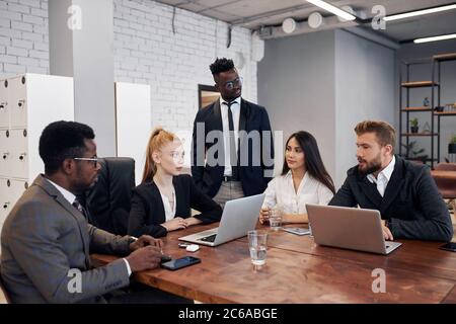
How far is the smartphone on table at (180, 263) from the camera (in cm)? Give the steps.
Edge pixels: (161, 267), (200, 258)
Actual size ≈ 15.3 cm
Size in the image = sqrt((200 - 161)^2 + (267 - 258)^2) = 40 px
Focal length ≈ 410 px
Distance from the camera = focal length * actual size / size in the image = 410 * 15.3 / 40 = 156.8 cm
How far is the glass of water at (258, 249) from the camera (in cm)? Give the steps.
Edge pixels: (257, 230), (258, 267)
Actual size ≈ 14.5 cm
Size in the image = sqrt((258 - 257)^2 + (267 - 230)^2) = 37 px
Distance from the camera = focal length * actual size / size in the image = 410 * 14.5 / 37 = 160.7 cm
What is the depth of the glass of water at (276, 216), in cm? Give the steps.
Edge pixels: (275, 205), (275, 230)
Actual size ≈ 13.4 cm
Size in the image = 230 - 205 = 25 px
Distance from the camera = focal length * actual size / size in the image = 410 * 13.4 / 25 = 219.8 cm
